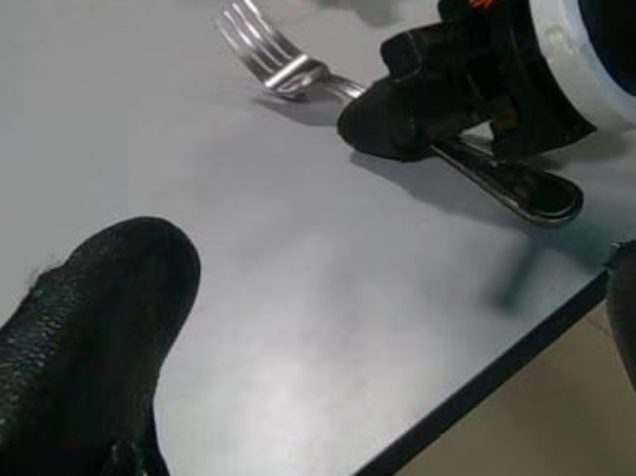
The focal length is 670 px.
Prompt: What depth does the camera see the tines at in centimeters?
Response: 30.7 centimetres.

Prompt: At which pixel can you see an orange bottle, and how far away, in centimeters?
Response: Not in view.

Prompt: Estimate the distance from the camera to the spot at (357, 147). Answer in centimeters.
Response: 27.1 centimetres.

